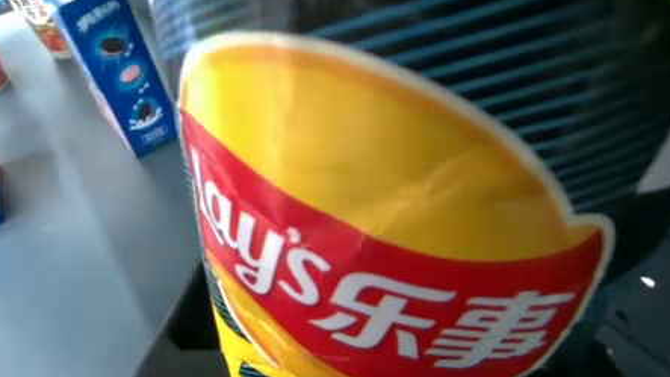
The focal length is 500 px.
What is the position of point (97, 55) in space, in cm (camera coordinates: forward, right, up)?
(36.8, -17.6, 9.9)

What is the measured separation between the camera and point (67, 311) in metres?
0.343

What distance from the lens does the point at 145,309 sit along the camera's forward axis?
0.333 m

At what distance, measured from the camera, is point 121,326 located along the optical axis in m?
0.326

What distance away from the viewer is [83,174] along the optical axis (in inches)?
17.97

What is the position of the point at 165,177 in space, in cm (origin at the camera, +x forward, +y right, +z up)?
(43.3, -14.8, 0.9)

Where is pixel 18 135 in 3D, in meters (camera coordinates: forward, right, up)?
(0.516, -0.333, 0.056)

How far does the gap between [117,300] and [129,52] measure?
0.187 metres

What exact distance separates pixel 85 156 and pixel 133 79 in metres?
0.126

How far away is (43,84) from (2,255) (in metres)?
0.270

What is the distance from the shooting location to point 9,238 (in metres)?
0.409

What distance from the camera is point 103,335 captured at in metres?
0.323

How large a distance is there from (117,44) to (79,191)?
14.6 cm

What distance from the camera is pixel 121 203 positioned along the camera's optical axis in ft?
1.375

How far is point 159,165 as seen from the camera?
444 millimetres

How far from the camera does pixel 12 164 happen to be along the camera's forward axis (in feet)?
1.587
